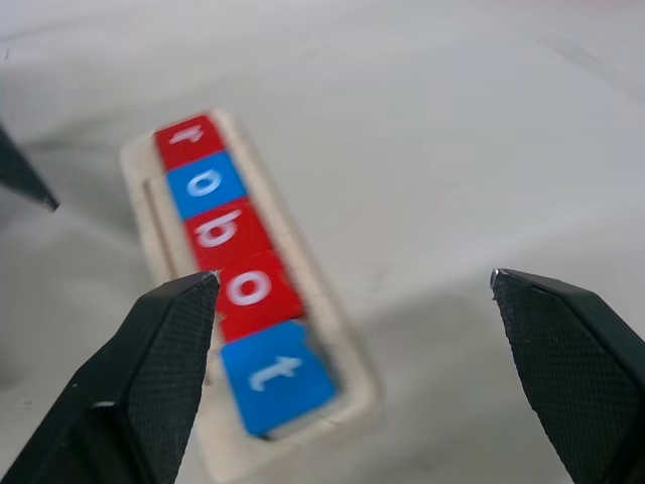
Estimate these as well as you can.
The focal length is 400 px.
additional distance the surface at column 134, row 271 beyond the surface at column 321, row 409:
4 centimeters
the surface at column 266, row 303 depth (from camera):
15 centimeters
the surface at column 145, row 180 or the surface at column 535, row 281 in front:
The surface at column 535, row 281
deeper of the surface at column 316, row 408 and the surface at column 232, row 119:
The surface at column 232, row 119
distance the surface at column 232, row 119 to the surface at column 535, row 281:
18 centimeters
true distance the surface at column 145, row 180 to the surface at column 266, row 303:
10 centimeters
